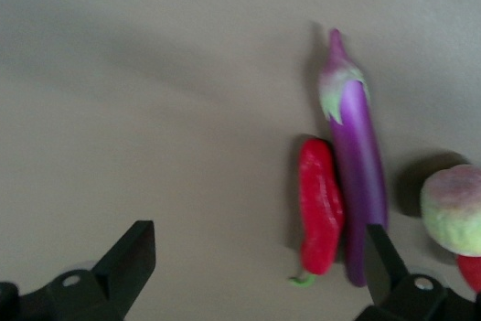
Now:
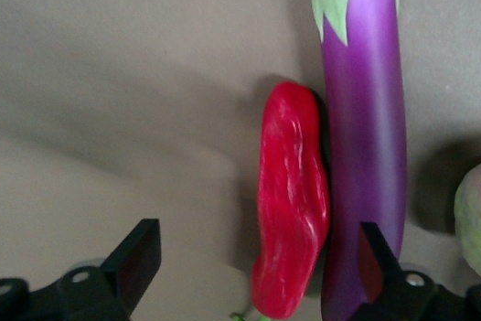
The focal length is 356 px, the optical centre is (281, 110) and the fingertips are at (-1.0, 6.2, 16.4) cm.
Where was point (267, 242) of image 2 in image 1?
[307, 230]
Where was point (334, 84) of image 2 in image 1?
[337, 144]
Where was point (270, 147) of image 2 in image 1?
[304, 177]
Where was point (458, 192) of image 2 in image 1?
[421, 192]
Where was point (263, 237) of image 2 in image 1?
[305, 227]
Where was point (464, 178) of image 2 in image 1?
[423, 183]
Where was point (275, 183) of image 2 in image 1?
[309, 197]
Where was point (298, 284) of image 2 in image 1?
[329, 254]
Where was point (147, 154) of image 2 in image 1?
[231, 182]
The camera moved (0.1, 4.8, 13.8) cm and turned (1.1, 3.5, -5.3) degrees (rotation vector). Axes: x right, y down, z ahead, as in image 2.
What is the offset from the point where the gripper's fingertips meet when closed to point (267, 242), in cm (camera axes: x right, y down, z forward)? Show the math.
Match in image 1: (307, 230)
Lens distortion: small
Corrected for the turn = (307, 230) rotated by (-1.1, -3.5, 5.3) degrees = (274, 238)
Shift in x = 274 - 267 = 7 px, too small to triangulate
Estimated depth ~ 18.3 cm
Right of the camera = (x - centre x) * depth / focal length = (267 - 281) * 18.3 / 356 = -0.7 cm
Down from the camera = (y - centre y) * depth / focal length = (242 - 110) * 18.3 / 356 = 6.8 cm
Offset = (right, down, depth) - fingertips = (-0.7, 6.8, 18.3) - (-1.0, 6.2, 16.4) = (0.3, 0.6, 1.9) cm
Between the fingers? no
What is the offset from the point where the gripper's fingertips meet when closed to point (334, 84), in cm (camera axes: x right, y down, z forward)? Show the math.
Match in image 1: (337, 144)
Lens distortion: small
Corrected for the turn = (337, 144) rotated by (-1.1, -3.5, 5.3) degrees = (311, 155)
Shift in y = 155 - 84 = 71 px
Pixels from centre = 155 - 110 = 45 px
Depth = (focal length * move down - pixels from centre * move ahead) / shift = (356 * 4.8 - 45 * 13.8) / 71 = (1708.8 - 621) / 71 = 1087.8 / 71 = 15.3 cm
Right of the camera = (x - centre x) * depth / focal length = (334 - 281) * 15.3 / 356 = 2.3 cm
Down from the camera = (y - centre y) * depth / focal length = (84 - 110) * 15.3 / 356 = -1.1 cm
Offset = (right, down, depth) - fingertips = (2.3, -1.1, 15.3) - (-1.0, 6.2, 16.4) = (3.3, -7.3, -1.1) cm
Between the fingers? no
